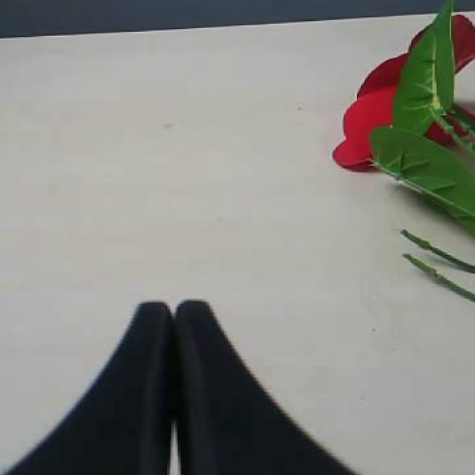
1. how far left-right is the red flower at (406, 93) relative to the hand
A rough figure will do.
The left/right displacement of the red flower at (406, 93) relative to the tool tip is 6 in right.
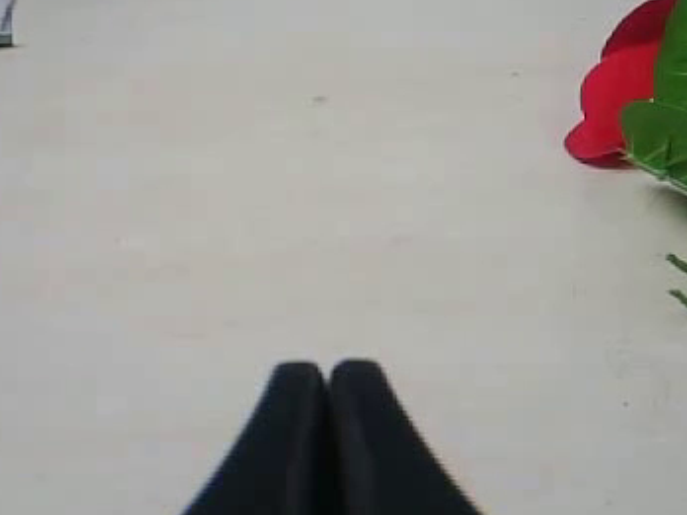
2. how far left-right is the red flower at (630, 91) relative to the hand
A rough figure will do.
The left/right displacement of the red flower at (630, 91) relative to the tool tip is 5 in right.
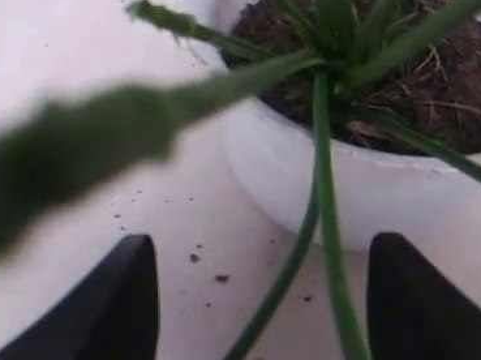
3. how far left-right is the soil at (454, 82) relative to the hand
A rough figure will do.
The left/right displacement of the soil at (454, 82) relative to the tool tip is 2 in right.
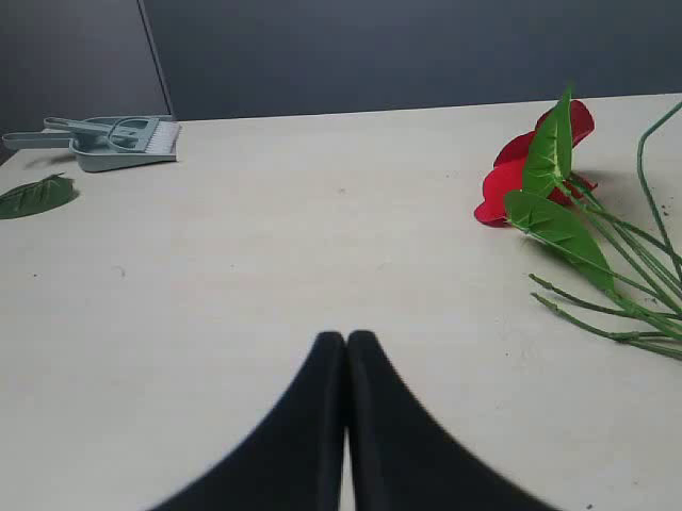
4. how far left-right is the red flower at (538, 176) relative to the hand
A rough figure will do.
The left/right displacement of the red flower at (538, 176) relative to the tool tip is 6 in right.
